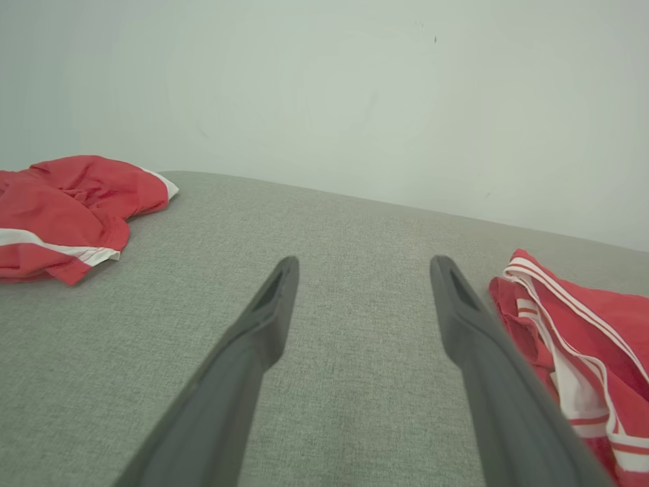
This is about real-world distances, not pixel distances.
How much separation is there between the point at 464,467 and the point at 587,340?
13.8cm

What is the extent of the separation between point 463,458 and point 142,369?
0.662 ft

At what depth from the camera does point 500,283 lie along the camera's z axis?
0.274 meters

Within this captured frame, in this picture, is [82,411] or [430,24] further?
[430,24]

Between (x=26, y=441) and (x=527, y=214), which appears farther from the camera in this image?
(x=527, y=214)

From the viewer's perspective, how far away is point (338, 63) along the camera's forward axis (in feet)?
1.865

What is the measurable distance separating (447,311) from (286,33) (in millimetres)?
613

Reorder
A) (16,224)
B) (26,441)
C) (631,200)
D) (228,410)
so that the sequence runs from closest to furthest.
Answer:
(228,410), (26,441), (16,224), (631,200)

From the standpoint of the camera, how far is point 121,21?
0.589 meters

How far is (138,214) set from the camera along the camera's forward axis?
1.203ft

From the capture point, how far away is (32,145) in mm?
714

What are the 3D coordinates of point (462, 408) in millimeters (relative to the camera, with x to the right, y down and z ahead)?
(89, 107, 196)

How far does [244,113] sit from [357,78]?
0.218 metres

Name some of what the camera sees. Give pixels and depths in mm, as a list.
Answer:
- garment (637,378): 190 mm

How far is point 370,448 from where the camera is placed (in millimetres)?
177

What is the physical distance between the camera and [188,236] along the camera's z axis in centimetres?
33.3

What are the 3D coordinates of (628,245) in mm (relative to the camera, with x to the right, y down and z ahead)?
(668, 3, 628)

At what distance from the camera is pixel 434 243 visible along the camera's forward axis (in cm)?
36.7
